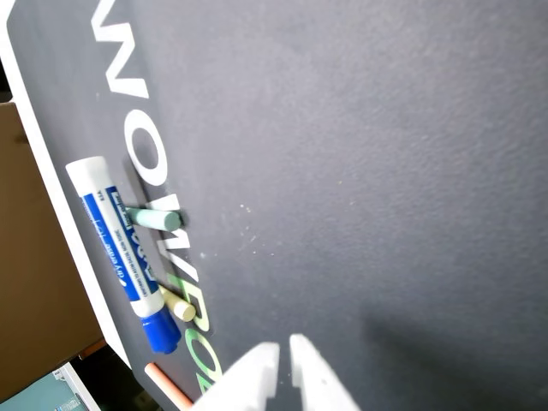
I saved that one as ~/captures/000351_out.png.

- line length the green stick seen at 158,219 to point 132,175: 4 cm.
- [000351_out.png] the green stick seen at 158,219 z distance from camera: 15 cm.
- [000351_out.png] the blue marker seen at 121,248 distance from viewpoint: 16 cm.
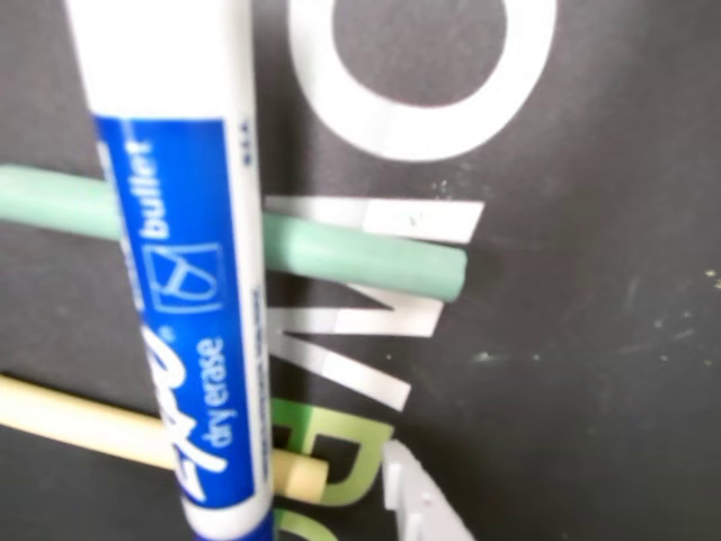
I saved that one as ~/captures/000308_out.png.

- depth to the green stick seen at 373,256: 7 cm.
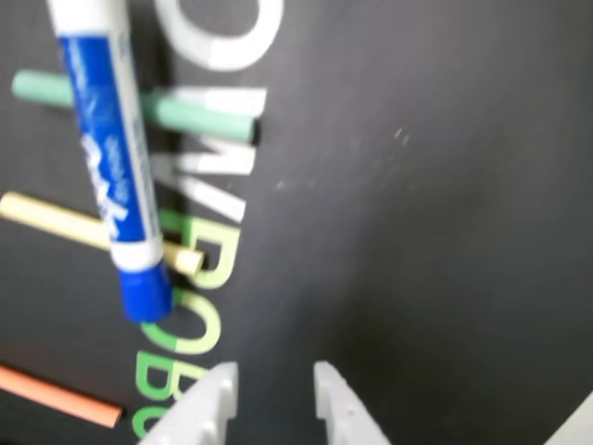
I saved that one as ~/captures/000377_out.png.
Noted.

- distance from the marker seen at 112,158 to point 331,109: 7 cm.
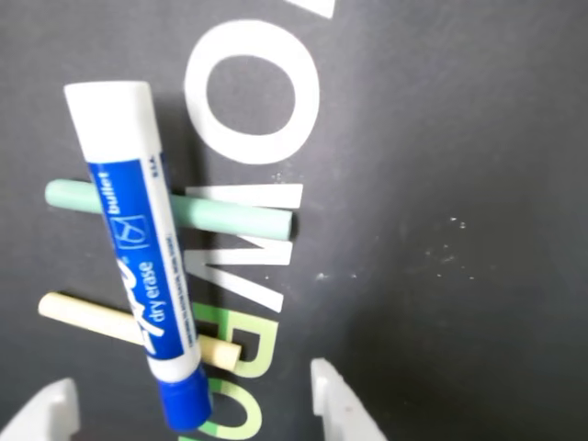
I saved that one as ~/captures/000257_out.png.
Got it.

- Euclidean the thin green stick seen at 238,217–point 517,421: 13 cm.
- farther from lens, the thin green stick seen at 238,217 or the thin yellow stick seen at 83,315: The thin yellow stick.
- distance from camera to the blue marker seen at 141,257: 9 cm.
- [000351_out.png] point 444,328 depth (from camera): 8 cm.
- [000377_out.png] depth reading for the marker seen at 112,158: 10 cm.
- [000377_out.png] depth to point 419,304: 14 cm.
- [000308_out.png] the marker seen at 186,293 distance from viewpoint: 5 cm.
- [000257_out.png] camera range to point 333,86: 9 cm.
